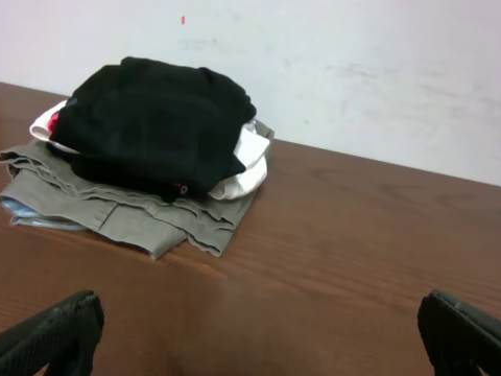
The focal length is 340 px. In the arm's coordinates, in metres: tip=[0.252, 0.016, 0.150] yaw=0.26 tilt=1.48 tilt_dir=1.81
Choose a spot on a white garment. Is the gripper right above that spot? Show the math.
White garment: at (238, 186)
Going straight down, the gripper lands: below the picture
Gap right in the picture ~ -0.006 m
Gap up in the picture ~ 0.258 m
Picture right, in the arm's axes = (cos(yaw), sin(yaw)) = (cos(0.26), sin(0.26)) = (0.966, 0.257)
Picture up, in the arm's axes = (-sin(yaw), cos(yaw)) = (-0.257, 0.966)
Move = gap right * picture right + gap up * picture up = -0.006 * (0.966, 0.257) + 0.258 * (-0.257, 0.966) = (-0.072, 0.248) m
New position = tip + move = (0.252, 0.016) + (-0.072, 0.248) = (0.180, 0.264) m
Distance to move = sqrt((-0.072)**2 + 0.248**2) = 0.258 m
Lined up (within 0.02 m)? 0.258 >= 0.02, so no
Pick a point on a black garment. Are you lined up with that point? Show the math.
Black garment: at (154, 115)
Going straight down, the gripper lands: below the picture
Gap right in the picture ~ -0.103 m
Gap up in the picture ~ 0.273 m
Picture right, in the arm's axes = (cos(yaw), sin(yaw)) = (cos(0.26), sin(0.26)) = (0.966, 0.257)
Picture up, in the arm's axes = (-sin(yaw), cos(yaw)) = (-0.257, 0.966)
Move = gap right * picture right + gap up * picture up = -0.103 * (0.966, 0.257) + 0.273 * (-0.257, 0.966) = (-0.170, 0.237) m
New position = tip + move = (0.252, 0.016) + (-0.170, 0.237) = (0.082, 0.253) m
Distance to move = sqrt((-0.170)**2 + 0.237**2) = 0.292 m
Lined up (within 0.02 m)? 0.292 >= 0.02, so no
